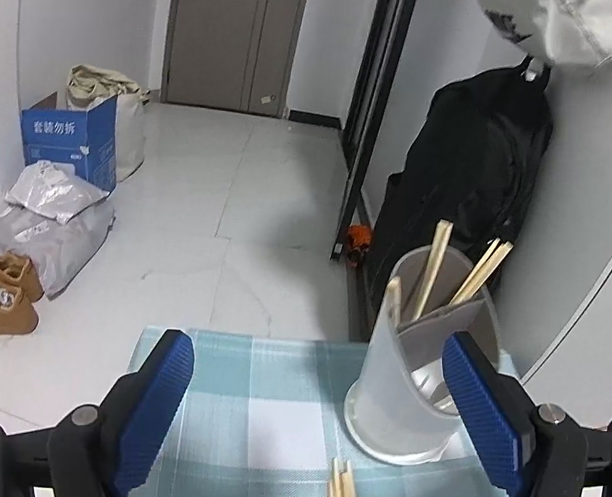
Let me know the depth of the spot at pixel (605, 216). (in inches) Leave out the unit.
13.8
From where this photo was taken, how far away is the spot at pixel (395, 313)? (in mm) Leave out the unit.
260
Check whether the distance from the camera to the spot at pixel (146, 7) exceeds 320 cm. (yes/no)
no
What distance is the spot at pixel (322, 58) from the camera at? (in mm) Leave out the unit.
2195
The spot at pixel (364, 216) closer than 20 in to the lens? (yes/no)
no
